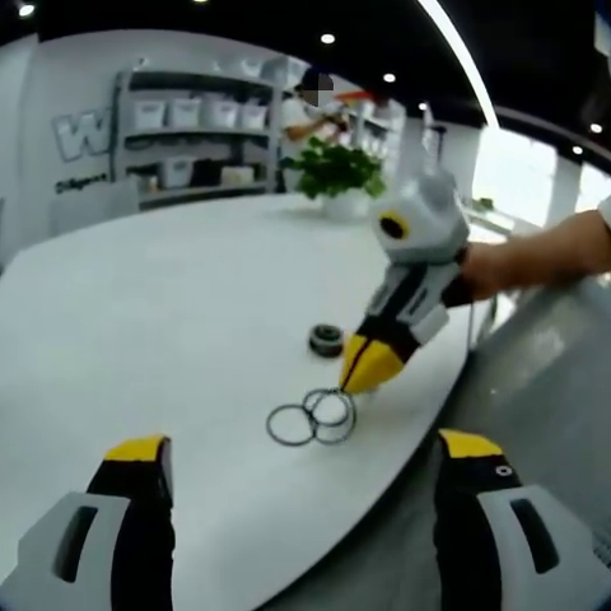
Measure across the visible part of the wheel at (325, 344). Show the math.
Actual size ≈ 3.9 cm
Endpoints: (325, 323), (325, 357)
Size in pixels = 357 − 323 = 34 px
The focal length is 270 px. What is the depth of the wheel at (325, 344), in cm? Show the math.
Depth = focal length × actual size ÷ size in pixels = 270 × 3.9 ÷ 34 = 31.0 cm
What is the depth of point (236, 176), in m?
2.326
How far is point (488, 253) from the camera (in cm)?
20.7
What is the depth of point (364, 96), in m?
2.934
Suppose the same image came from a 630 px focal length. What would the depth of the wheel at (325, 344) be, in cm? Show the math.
Depth = focal length × actual size ÷ size in pixels = 630 × 3.9 ÷ 34 = 72.3 cm
